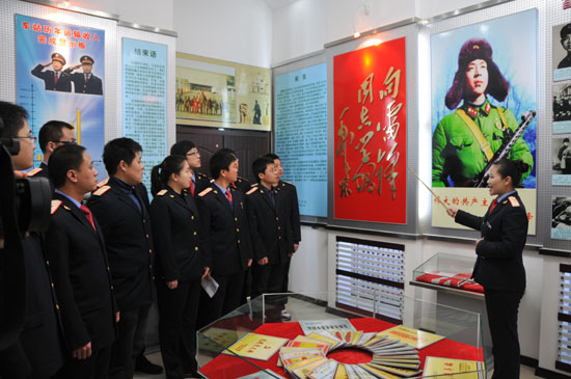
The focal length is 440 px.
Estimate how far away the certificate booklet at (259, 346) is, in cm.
183.0
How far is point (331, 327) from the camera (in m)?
2.104
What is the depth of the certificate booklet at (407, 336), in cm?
196.7
